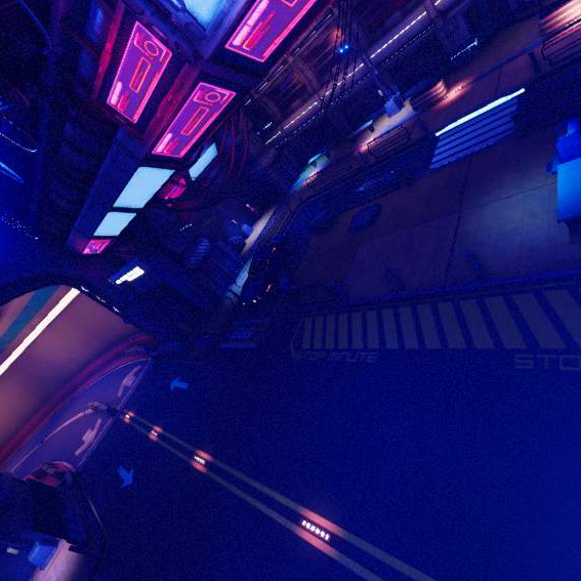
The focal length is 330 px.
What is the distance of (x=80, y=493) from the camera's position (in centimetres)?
2116

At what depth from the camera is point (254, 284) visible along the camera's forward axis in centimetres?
2015

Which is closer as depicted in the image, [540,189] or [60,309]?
[540,189]

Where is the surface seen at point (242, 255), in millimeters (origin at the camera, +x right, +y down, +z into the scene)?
(-4318, -3131, 29353)

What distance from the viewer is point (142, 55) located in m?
7.21

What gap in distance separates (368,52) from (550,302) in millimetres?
22594

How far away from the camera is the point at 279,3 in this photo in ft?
20.1

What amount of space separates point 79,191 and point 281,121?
850 inches

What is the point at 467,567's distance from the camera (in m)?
6.52

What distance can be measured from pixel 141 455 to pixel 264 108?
29853mm

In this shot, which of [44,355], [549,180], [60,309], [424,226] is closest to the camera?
[549,180]

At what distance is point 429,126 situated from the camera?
769 inches

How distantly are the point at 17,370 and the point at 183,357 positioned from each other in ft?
106

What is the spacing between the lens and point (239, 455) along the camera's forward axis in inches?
521

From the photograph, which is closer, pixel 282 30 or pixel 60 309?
pixel 282 30

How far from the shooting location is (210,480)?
13511 millimetres

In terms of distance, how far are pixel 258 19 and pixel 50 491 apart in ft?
89.1

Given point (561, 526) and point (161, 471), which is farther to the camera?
point (161, 471)

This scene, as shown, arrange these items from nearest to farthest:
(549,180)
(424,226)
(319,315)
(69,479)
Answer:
(549,180)
(424,226)
(319,315)
(69,479)

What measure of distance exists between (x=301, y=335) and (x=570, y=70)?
16472 mm

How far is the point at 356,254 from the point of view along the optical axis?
16243 millimetres

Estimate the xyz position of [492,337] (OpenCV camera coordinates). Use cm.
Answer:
(557, 130, 904)

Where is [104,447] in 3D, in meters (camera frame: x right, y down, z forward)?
(-13.46, 11.30, 23.88)
